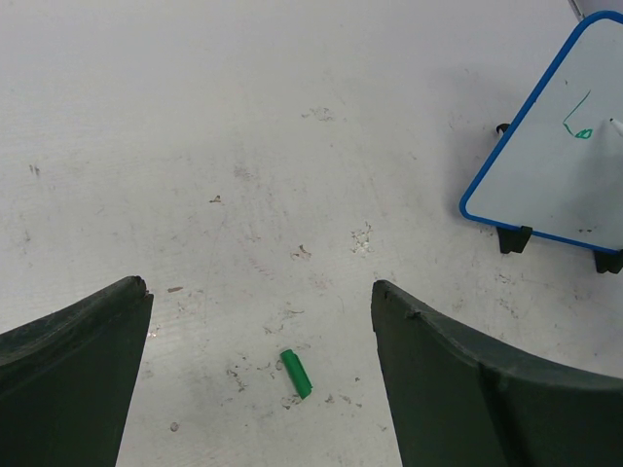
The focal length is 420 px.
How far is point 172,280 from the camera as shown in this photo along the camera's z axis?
35.3 centimetres

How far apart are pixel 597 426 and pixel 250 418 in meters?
0.33

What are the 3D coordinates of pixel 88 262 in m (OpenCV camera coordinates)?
(-0.184, 0.024, 0.331)

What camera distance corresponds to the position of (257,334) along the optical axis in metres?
0.37

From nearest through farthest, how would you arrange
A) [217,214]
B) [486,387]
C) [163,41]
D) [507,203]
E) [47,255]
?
[486,387] → [47,255] → [217,214] → [163,41] → [507,203]

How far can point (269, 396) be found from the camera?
0.36 m

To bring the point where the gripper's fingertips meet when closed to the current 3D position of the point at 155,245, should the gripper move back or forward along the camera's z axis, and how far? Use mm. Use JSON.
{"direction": "forward", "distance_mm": 208}

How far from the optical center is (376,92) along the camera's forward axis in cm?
50.3

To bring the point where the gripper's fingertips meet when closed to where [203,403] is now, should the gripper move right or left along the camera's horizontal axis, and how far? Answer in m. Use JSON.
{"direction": "left", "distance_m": 0.069}

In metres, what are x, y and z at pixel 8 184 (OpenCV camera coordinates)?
(-0.250, -0.041, 0.323)

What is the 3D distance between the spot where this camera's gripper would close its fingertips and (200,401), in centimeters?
23.2

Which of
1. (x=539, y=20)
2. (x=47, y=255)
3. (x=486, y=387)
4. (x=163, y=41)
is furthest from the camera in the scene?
(x=539, y=20)

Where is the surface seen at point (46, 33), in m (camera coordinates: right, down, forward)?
(-0.248, -0.188, 0.371)

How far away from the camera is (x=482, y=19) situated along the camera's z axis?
618 millimetres

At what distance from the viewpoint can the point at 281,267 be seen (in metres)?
0.40

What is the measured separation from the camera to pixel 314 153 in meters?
0.45

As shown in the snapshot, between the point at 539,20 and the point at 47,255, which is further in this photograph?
the point at 539,20

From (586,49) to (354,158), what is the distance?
217 mm

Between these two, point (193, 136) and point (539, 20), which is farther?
point (539, 20)

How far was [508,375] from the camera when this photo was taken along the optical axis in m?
0.07

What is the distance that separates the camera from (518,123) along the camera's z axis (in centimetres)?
41.1

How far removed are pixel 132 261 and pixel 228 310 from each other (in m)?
0.09

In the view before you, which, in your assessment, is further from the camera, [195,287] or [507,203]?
[507,203]

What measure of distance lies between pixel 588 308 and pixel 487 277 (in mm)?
148

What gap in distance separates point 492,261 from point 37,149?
1.560 feet

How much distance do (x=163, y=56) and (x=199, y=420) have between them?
0.34 meters

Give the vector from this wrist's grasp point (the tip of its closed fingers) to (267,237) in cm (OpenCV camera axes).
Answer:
(-2.3, -1.5, 25.0)
